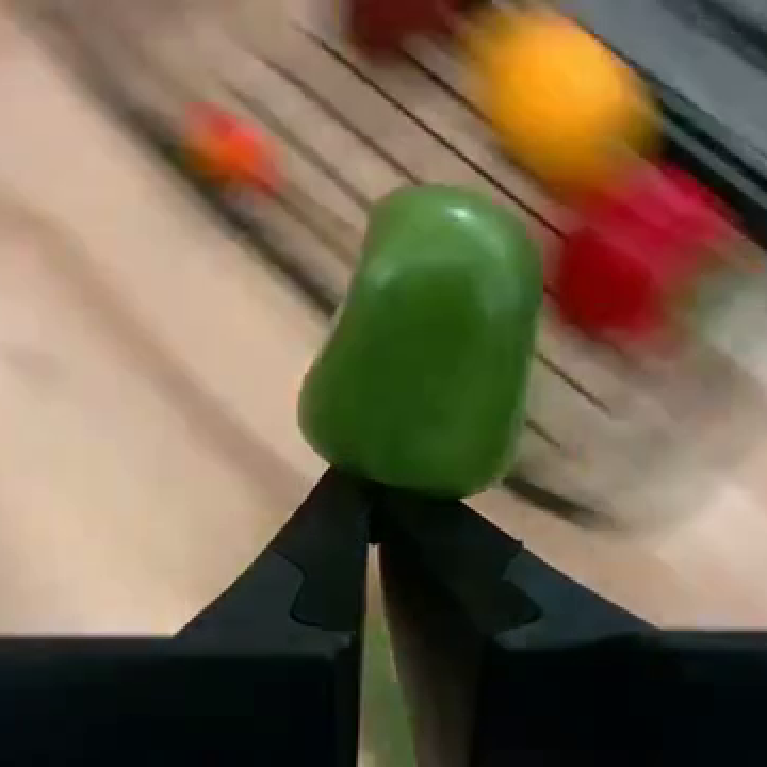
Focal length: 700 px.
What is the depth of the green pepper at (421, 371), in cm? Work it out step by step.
True size ≈ 4.0 cm
Edge pixels: (389, 484), (474, 194)
Size in the image = √((474 − 389)² + (484 − 194)²) = 302 px
Distance from the camera = focal length × true size ÷ size in the image = 700 × 4.0 ÷ 302 = 9.3 cm
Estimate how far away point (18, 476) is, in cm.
28.8
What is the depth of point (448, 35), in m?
0.36
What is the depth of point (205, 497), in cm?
28.2
